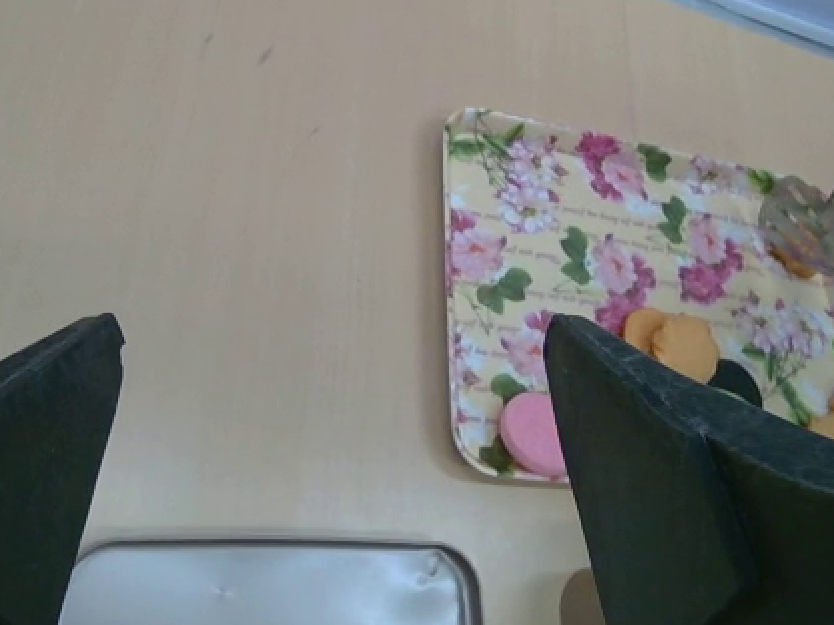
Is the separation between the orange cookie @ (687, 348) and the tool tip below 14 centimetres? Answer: no
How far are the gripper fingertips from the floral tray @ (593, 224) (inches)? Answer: about 14.0 inches
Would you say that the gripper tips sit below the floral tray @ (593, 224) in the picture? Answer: yes
